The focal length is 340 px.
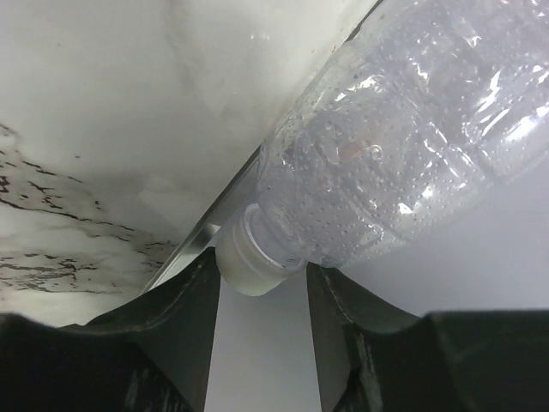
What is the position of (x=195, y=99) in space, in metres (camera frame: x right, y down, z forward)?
(-0.019, -0.025, 0.078)

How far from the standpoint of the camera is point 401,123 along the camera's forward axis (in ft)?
0.28

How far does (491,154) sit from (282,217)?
0.06 m

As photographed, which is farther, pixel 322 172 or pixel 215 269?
pixel 215 269

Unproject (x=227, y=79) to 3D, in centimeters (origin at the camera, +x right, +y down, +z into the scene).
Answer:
(-1.2, -3.0, 7.9)

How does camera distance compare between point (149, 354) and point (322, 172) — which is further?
point (322, 172)

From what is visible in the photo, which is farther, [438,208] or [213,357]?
[213,357]

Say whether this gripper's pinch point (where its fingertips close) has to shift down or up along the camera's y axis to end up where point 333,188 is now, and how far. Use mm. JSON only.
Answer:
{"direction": "up", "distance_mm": 25}

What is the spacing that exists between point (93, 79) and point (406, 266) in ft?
0.36

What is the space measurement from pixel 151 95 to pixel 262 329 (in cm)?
11.1

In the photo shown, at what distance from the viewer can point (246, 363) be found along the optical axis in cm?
15.1

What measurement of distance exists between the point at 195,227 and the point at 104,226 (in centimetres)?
3.0

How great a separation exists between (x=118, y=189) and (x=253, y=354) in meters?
0.10

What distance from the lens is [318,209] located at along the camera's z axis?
9.7cm

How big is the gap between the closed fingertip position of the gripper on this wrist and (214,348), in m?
0.05

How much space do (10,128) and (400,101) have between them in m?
0.08

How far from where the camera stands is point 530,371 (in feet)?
0.10

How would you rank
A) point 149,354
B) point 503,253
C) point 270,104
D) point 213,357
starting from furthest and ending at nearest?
point 213,357 > point 503,253 > point 270,104 > point 149,354

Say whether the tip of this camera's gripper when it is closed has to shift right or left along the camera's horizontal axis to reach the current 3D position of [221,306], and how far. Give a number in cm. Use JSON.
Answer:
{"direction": "left", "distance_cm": 2.0}

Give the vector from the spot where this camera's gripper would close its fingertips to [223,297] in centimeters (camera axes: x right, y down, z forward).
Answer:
(-1.9, 2.2, 0.9)

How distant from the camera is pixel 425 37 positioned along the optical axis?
0.268 feet

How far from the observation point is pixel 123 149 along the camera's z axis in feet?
0.25

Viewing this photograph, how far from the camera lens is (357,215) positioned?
94 mm

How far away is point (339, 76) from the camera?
0.292ft

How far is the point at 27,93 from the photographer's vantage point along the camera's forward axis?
0.06m

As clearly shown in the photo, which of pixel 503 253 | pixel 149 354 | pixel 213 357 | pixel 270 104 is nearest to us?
pixel 149 354

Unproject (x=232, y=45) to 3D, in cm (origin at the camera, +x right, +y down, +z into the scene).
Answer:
(-1.0, -3.6, 7.4)
